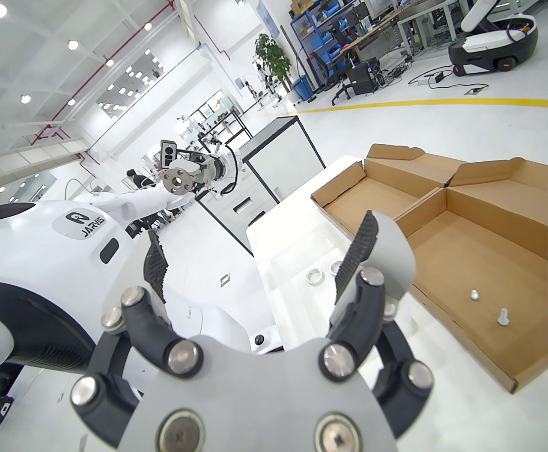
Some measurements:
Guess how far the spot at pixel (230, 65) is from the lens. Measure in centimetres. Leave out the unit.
519
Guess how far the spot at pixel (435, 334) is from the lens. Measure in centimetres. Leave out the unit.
33
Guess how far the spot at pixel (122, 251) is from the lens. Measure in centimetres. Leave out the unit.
42
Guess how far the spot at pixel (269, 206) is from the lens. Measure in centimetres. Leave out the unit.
122
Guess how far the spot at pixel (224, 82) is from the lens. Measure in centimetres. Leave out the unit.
539
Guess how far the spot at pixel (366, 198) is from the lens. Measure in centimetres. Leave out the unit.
66
